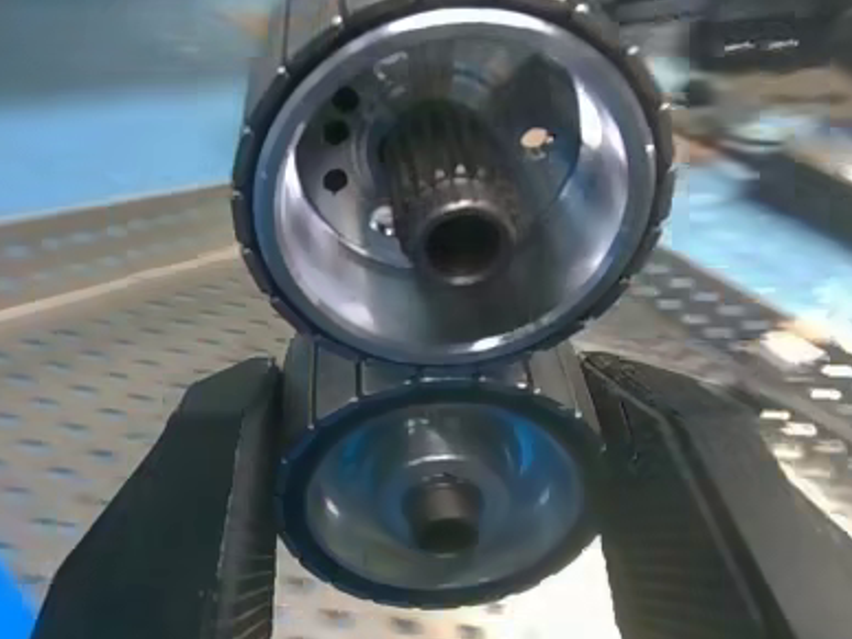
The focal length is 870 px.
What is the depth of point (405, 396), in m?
0.091
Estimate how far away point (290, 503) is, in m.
0.096
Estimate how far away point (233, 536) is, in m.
0.072
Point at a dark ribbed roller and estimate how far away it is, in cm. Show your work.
Pixel: (457, 216)
Endpoints: (426, 102), (475, 282)
Size in pixels = √((475 − 426)² + (282 − 102)²) = 187 px
Real size ≈ 1.8 cm
Depth = focal length × real size / size in pixels = 870 × 1.8 / 187 = 8.4 cm
